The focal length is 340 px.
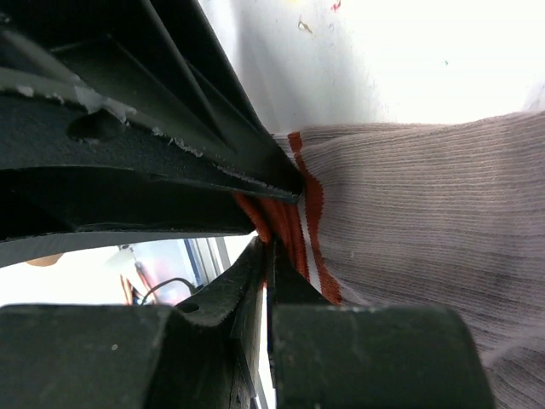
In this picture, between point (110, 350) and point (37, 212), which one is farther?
point (37, 212)

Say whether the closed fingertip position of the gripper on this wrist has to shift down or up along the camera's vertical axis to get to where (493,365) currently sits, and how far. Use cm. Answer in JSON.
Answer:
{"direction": "down", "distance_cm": 2.6}

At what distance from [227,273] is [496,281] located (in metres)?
0.07

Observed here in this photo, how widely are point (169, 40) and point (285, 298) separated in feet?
0.24

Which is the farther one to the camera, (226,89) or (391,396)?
(226,89)

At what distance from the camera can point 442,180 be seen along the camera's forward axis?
8.6 centimetres

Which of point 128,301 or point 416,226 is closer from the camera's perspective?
point 416,226

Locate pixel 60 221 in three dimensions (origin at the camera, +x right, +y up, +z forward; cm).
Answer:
(-6.0, -0.5, 9.0)

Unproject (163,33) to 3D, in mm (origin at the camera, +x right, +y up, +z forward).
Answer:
(-30, 44, 85)

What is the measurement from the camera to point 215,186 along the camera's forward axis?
0.10 metres

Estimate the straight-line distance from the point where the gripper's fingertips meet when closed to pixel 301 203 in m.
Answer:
0.03

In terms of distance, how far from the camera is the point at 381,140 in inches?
3.80

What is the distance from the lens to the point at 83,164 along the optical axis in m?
0.07

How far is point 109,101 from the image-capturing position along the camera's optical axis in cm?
5.8

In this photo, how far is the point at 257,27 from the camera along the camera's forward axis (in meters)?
0.12

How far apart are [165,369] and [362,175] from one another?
0.273ft

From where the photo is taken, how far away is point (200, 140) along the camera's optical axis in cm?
8.5

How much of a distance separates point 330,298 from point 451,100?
92 mm

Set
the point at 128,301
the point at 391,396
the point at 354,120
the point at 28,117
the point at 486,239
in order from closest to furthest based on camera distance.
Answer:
the point at 391,396
the point at 28,117
the point at 486,239
the point at 354,120
the point at 128,301

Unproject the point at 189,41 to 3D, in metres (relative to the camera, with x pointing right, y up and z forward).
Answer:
(-0.028, 0.050, 0.103)

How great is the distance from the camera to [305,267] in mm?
142

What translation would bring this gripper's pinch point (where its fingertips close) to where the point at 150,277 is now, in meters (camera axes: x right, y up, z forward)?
(-0.244, -0.125, 0.494)

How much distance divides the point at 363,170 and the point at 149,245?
46.6 cm

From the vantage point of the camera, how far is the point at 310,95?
0.11 meters

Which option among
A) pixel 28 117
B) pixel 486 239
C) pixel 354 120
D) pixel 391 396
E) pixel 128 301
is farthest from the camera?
pixel 128 301

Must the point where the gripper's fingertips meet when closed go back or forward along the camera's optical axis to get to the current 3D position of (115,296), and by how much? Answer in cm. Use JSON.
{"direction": "forward", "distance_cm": 60.4}

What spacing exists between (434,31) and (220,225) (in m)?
0.09
